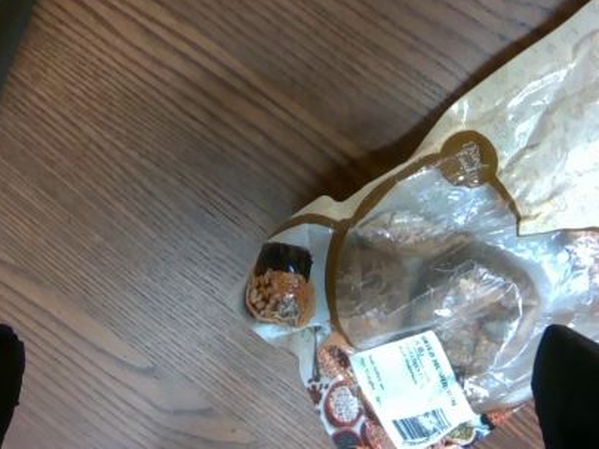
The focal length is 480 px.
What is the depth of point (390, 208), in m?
0.201
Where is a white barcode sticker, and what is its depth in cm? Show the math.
Location: (414, 394)
Edges: (374, 408), (451, 370)
Apparent size = sqrt((451 - 374)**2 + (408 - 370)**2) = 86 px
True size ~ 3.8 cm
Depth = focal length * true size / apparent size = 480 * 3.8 / 86 = 21.2 cm
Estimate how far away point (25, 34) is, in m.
0.240
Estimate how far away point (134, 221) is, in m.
0.251
